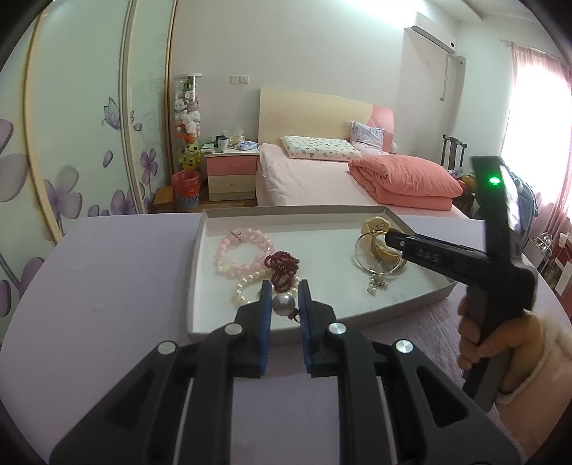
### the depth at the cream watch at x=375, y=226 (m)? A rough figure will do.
0.33 m.

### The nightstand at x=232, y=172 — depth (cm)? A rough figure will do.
181 cm.

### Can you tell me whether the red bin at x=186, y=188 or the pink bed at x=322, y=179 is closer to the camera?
The pink bed.

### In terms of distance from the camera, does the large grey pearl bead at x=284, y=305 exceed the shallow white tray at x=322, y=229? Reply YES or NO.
NO.

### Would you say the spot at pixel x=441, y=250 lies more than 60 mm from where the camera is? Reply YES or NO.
YES.

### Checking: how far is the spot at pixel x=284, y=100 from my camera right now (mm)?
1776 mm.

